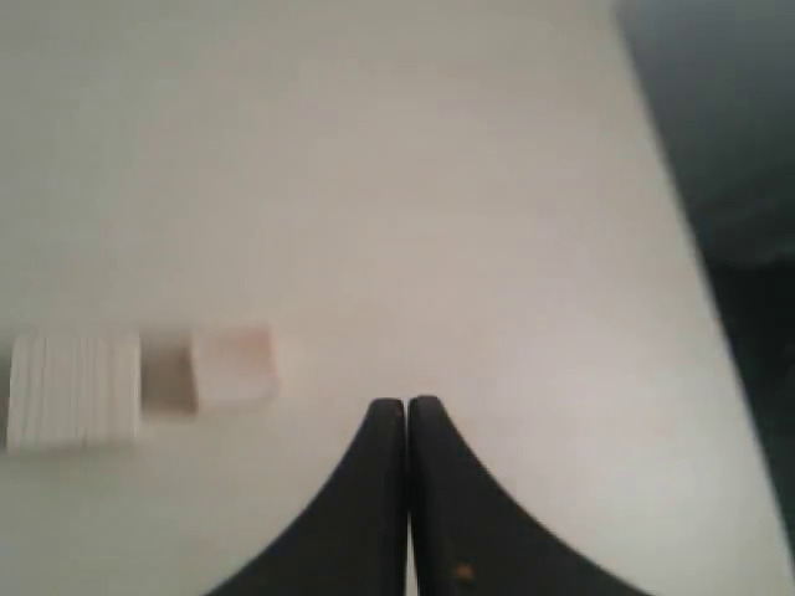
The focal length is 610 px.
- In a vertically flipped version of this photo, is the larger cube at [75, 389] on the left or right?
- Left.
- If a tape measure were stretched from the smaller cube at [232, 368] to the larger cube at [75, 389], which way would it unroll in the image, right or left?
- Left.
